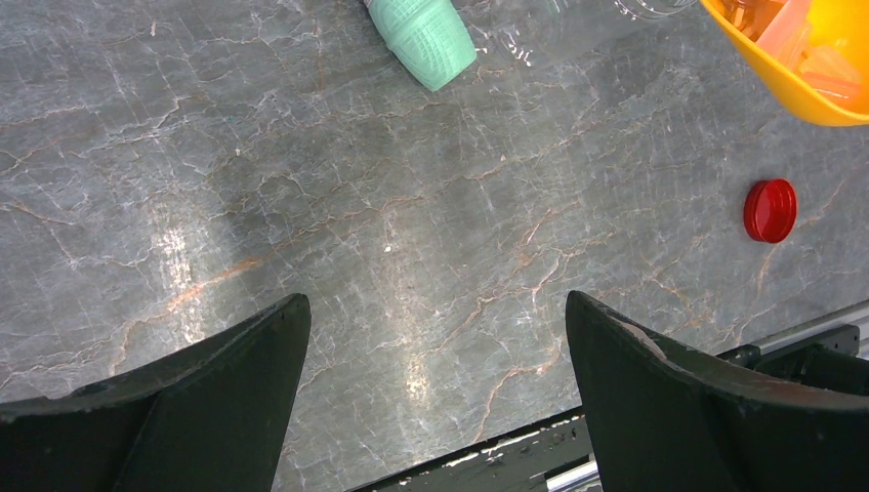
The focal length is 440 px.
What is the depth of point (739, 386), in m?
0.071
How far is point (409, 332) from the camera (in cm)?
30.5
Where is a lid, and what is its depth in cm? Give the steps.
Position in the image: (771, 202)
Endpoints: (770, 180), (770, 242)
Size in pixels = 242 - 180 = 62 px
Physical size: about 6.1 cm
Depth = focal length * physical size / size in pixels = 440 * 6.1 / 62 = 43.3 cm
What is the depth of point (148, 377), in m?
0.081
